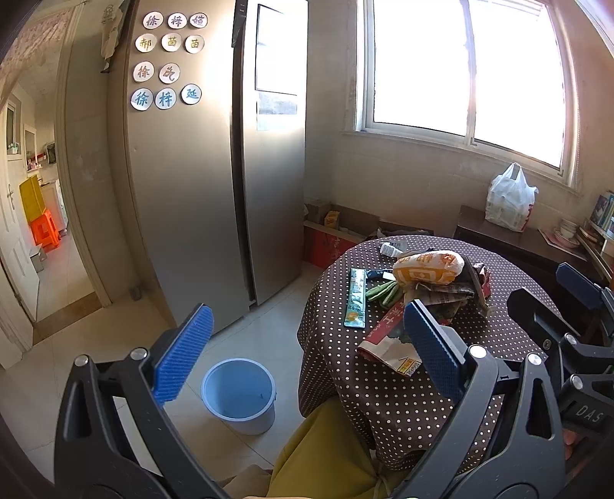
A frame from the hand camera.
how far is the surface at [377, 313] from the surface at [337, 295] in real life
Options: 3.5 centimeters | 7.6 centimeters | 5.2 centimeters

7.6 centimeters

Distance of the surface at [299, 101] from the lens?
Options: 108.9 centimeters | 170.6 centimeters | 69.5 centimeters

108.9 centimeters

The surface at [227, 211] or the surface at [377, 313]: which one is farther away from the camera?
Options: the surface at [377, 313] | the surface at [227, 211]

the surface at [227, 211]

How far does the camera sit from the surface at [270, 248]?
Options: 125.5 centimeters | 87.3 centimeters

125.5 centimeters

